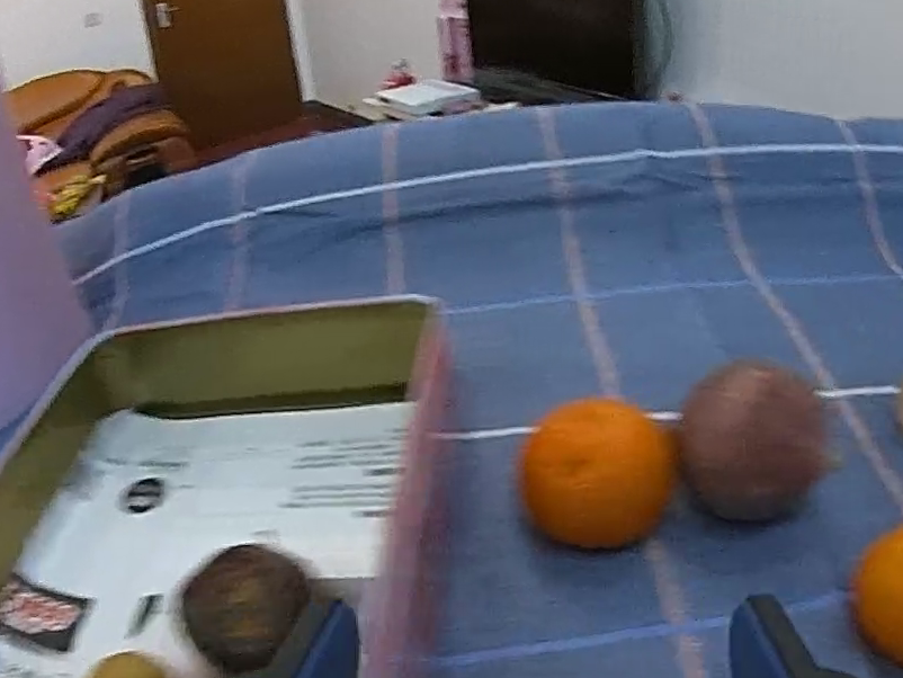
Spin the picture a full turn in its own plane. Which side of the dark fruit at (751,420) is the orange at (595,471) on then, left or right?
left
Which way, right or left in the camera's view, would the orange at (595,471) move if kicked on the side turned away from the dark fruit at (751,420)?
right
